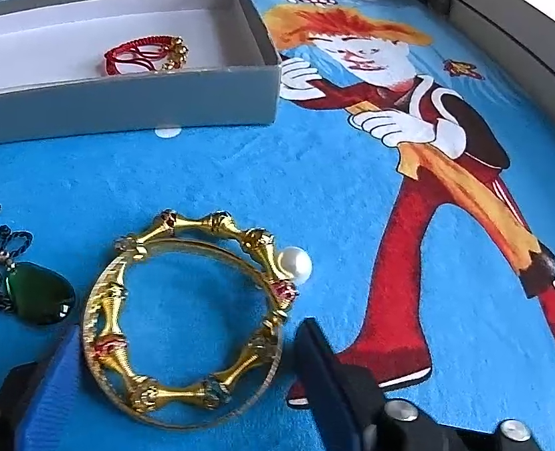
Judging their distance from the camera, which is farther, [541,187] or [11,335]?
[541,187]

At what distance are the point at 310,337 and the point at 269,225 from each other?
0.197 ft

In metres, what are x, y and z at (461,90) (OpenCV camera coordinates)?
(0.135, -0.093, 0.263)

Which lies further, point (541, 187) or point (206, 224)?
point (541, 187)

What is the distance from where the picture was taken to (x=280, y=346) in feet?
0.40

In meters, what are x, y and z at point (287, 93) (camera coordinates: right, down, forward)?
(0.008, -0.074, 0.225)

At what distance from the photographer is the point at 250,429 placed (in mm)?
109

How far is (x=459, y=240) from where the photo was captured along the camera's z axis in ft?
0.55

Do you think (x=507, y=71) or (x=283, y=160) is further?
(x=507, y=71)

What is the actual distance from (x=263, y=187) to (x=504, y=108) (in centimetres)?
20.8

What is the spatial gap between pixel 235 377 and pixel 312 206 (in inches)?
3.15

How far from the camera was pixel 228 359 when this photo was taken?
0.403 feet

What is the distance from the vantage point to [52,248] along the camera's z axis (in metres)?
0.14

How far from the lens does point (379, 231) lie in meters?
0.17

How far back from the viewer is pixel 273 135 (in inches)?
7.77

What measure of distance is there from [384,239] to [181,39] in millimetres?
174

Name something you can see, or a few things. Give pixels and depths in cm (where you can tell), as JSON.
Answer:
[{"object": "grey box", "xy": [53, 114], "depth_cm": 16.7}, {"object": "gold bangle", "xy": [186, 389]}, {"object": "green pendant", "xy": [39, 298], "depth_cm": 11.9}, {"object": "red cord bracelet", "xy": [143, 57]}]

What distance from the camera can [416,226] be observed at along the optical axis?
171mm
